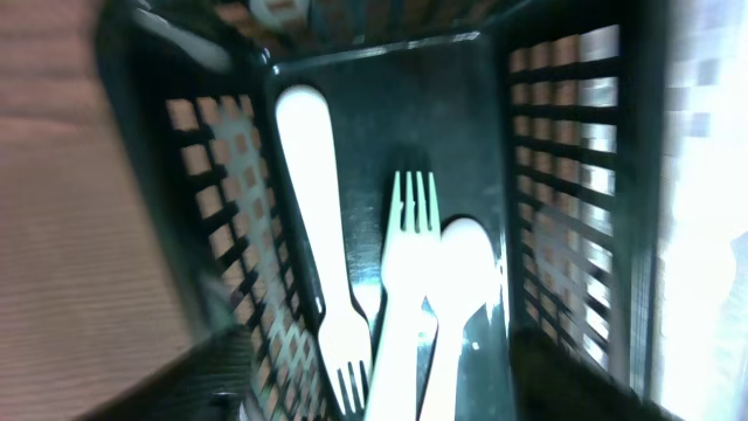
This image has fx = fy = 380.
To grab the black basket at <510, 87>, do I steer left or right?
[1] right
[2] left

[1] right

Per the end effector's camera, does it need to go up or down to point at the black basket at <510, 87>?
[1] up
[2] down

[1] up

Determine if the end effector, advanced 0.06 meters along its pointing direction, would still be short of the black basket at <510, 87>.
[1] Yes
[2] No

[1] Yes

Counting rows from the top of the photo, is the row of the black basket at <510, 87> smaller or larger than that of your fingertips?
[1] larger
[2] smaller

[2] smaller

